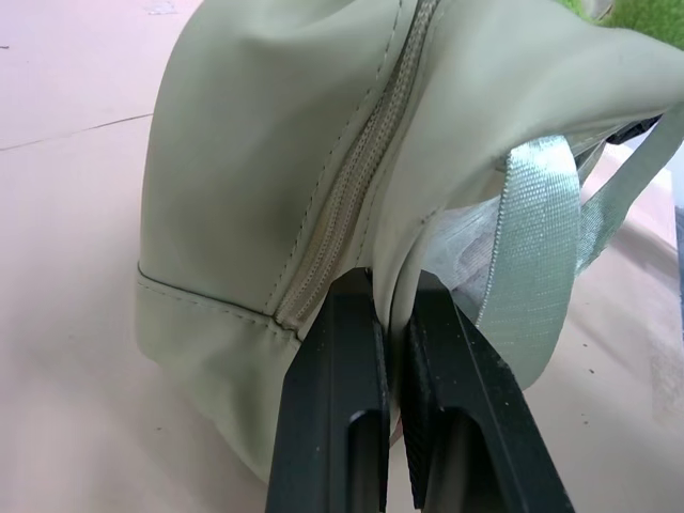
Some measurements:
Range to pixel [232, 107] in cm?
9.4
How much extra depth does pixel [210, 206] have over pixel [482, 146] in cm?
3.6
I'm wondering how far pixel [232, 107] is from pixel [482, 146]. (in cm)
5.7
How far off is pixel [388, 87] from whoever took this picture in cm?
8.5
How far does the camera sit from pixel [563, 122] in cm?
7.2
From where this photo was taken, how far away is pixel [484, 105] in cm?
7.1
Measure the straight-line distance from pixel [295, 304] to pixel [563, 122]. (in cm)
7.3
